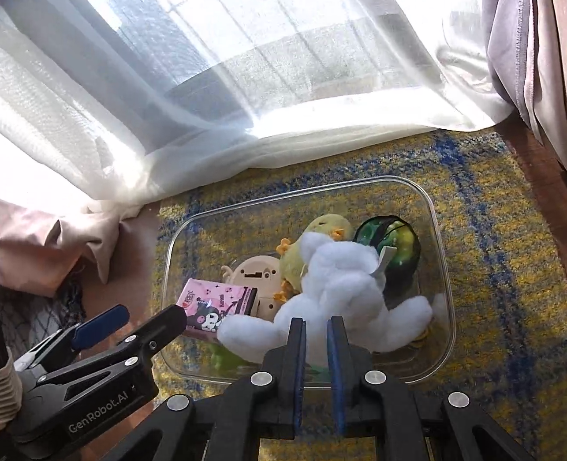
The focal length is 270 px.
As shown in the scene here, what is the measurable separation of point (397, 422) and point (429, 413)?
13 mm

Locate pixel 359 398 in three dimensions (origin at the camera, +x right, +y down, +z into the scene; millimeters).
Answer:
(22, 50, 68)

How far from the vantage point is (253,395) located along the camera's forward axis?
6.8 centimetres

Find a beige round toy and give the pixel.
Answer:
(252, 270)

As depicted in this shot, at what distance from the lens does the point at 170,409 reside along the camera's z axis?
60 mm

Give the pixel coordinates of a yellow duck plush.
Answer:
(293,264)

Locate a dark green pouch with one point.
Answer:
[393, 244]

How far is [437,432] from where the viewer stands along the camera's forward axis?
52 millimetres

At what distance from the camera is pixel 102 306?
0.344m

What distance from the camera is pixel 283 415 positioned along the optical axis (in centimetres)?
6.4

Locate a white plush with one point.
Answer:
(345,288)

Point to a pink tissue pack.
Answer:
(217, 301)

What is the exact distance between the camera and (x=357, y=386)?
70 millimetres

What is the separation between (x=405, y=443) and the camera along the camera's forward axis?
0.145ft

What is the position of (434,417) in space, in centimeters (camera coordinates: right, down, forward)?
(4.2, 5.2, 5.3)

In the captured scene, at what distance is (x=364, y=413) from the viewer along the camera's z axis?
0.061 metres

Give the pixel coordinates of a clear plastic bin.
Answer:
(434, 235)
